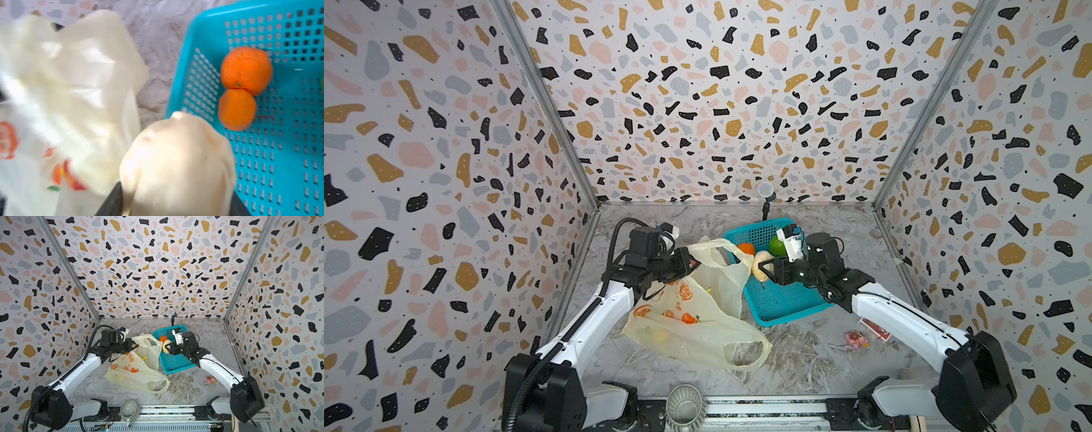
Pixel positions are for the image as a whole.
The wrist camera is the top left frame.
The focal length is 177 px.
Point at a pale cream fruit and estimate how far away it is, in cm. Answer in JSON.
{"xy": [177, 172], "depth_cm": 7.1}
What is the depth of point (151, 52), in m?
0.42
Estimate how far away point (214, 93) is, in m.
0.28
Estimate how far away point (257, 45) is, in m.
0.26
